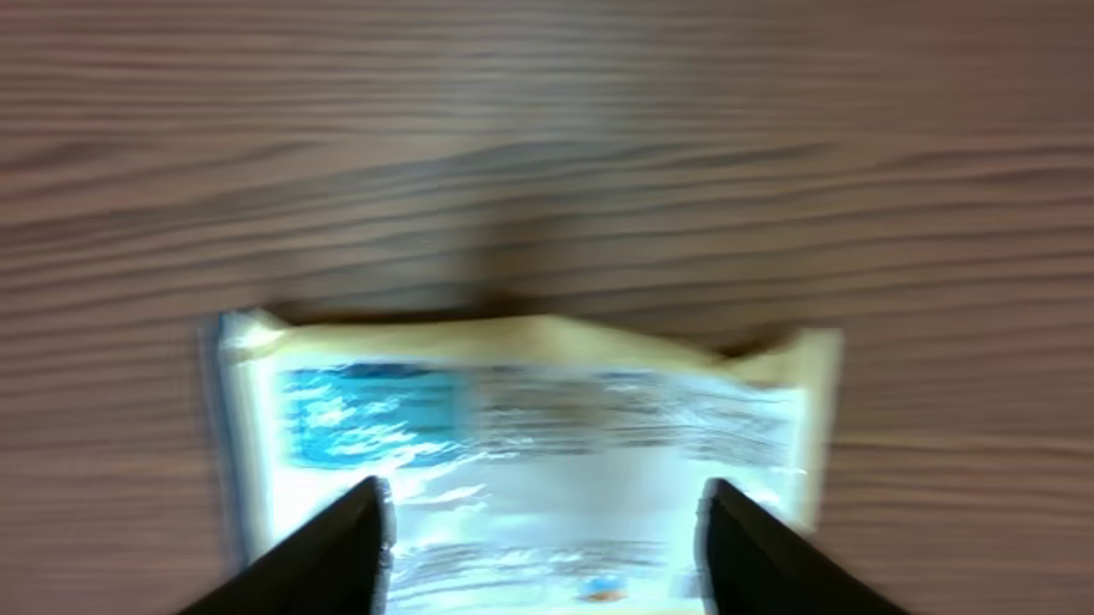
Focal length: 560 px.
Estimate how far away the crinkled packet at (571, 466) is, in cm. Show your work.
Real span ≈ 24.5 cm
Endpoints: (226, 462), (821, 469)
Apparent span = sqrt((821 - 226)^2 + (469 - 462)^2) = 595 px
Distance = focal length * real span / apparent span = 560 * 24.5 / 595 = 23.1 cm
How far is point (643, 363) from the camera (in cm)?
21.4
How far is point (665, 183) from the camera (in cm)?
20.7
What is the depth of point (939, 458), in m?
0.236
